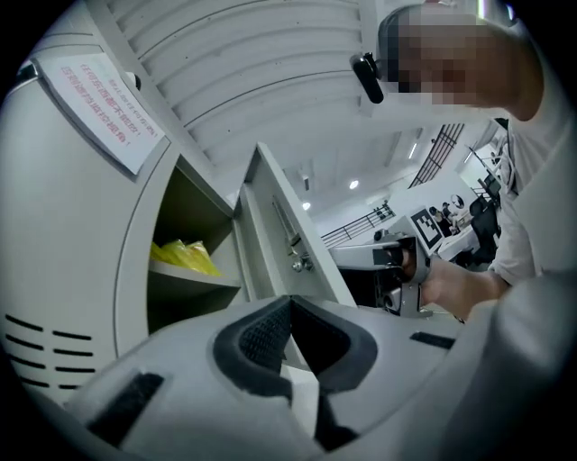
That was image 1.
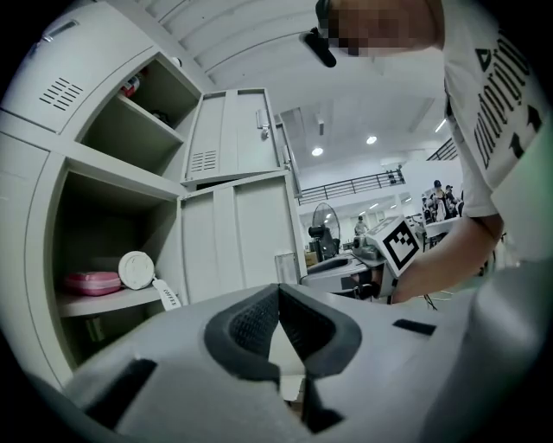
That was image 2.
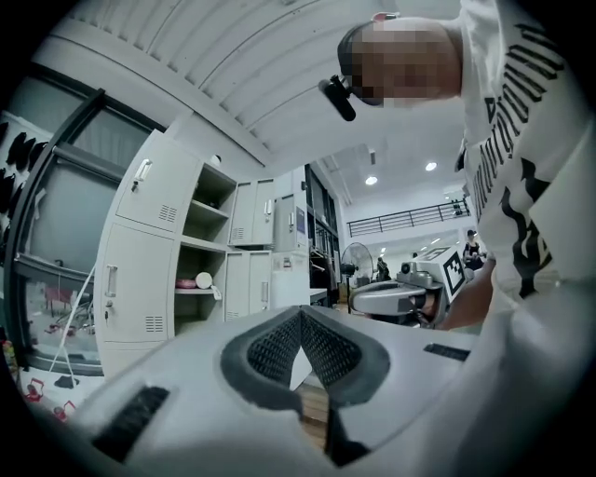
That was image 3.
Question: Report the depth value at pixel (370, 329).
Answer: about 0.06 m

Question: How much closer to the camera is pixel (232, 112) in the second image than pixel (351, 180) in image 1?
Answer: 5.29 m

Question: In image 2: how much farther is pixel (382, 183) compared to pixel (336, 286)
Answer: about 5.28 m

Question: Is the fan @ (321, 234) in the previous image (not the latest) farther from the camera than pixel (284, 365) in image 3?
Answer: yes

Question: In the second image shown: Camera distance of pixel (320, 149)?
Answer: about 5.19 m

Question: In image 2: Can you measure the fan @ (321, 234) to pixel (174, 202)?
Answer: about 1.70 m

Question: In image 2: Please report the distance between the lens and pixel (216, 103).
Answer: about 0.36 m

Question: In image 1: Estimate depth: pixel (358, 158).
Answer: about 4.67 m

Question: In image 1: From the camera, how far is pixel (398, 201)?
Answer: about 5.77 m

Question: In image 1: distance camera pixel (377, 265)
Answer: about 0.15 m

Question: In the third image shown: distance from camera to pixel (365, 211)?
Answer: about 6.27 m

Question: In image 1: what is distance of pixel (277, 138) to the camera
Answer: about 1.21 m

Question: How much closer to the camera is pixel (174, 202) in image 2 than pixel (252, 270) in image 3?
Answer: 0.38 m

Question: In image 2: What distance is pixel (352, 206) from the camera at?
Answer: about 6.02 m

